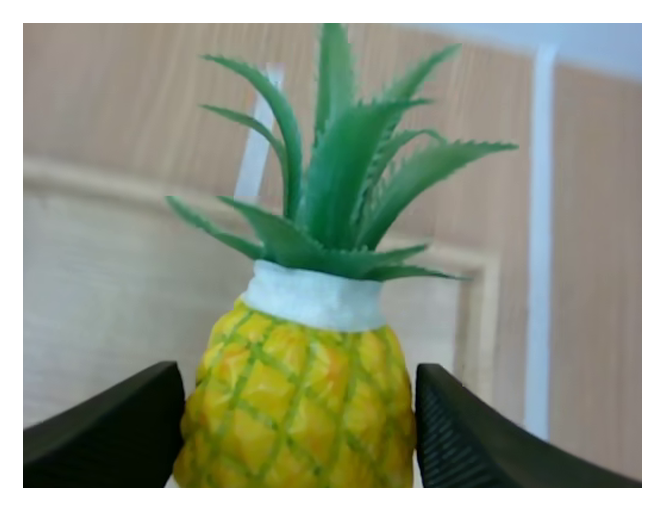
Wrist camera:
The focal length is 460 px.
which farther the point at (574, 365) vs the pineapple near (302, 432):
the point at (574, 365)
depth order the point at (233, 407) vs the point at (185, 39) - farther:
the point at (185, 39)
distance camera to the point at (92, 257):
22 centimetres
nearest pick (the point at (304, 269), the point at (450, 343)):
the point at (304, 269)
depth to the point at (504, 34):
28 centimetres
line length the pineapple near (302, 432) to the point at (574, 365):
20 centimetres
